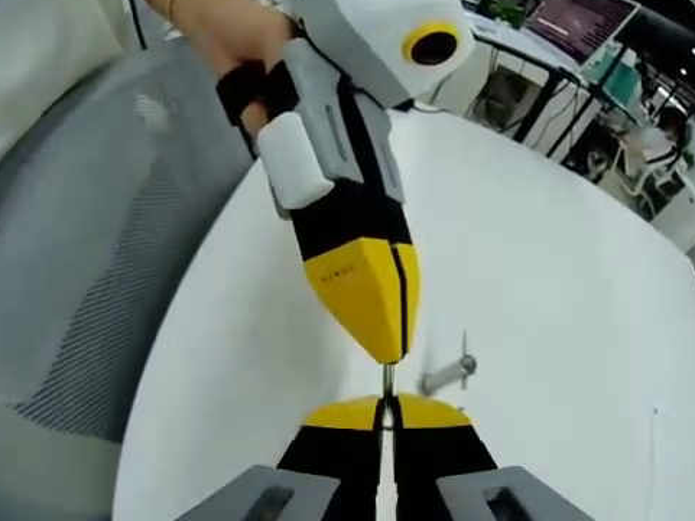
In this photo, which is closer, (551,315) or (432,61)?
(432,61)

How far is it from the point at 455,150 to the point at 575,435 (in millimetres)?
402

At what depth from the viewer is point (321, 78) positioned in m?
0.105

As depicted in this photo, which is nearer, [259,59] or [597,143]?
[259,59]

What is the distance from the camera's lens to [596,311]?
11.54 inches

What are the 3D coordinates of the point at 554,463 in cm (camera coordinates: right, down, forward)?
(18.1, 18.8, 18.4)

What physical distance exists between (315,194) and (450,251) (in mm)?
229

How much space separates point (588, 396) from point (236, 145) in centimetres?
46.7

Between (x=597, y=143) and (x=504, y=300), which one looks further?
(x=597, y=143)

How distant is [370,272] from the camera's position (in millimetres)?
99

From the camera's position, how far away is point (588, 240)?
0.372m

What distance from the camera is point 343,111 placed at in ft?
0.457

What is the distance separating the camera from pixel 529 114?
2.210ft

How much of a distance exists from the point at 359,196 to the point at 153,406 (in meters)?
0.202

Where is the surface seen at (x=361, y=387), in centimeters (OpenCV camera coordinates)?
(0.9, 9.2, 20.9)

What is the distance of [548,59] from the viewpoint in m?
0.397

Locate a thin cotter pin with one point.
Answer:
[387, 383]

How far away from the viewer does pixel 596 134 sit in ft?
4.911
